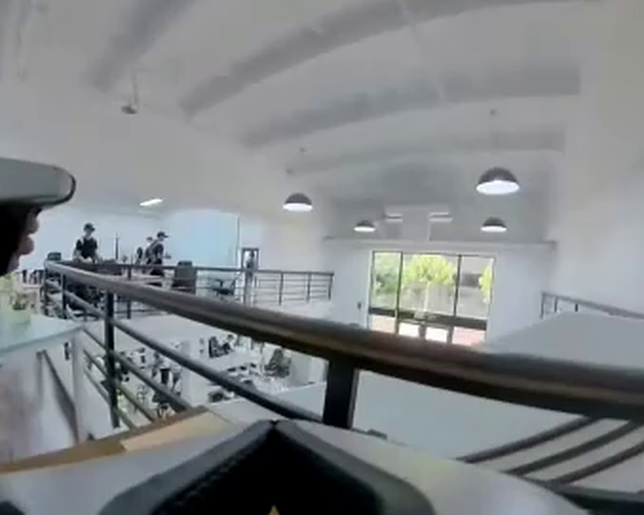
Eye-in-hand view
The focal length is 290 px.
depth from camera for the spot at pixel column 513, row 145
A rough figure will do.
~429 centimeters
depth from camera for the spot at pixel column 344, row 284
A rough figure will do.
~688 centimeters
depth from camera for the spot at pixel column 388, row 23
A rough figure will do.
~253 centimeters
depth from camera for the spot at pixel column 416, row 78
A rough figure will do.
~352 centimeters
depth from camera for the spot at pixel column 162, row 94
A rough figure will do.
~375 centimeters
